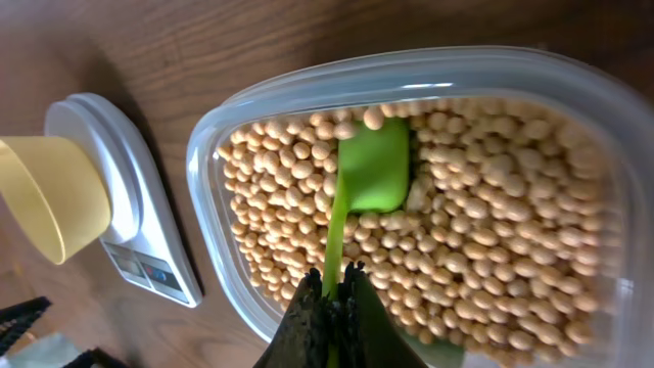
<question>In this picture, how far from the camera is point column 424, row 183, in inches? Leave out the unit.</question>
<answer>4.6</answer>
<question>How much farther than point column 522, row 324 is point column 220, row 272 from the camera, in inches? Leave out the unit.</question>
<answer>2.0</answer>
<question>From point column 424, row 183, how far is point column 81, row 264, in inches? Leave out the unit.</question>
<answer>24.8</answer>
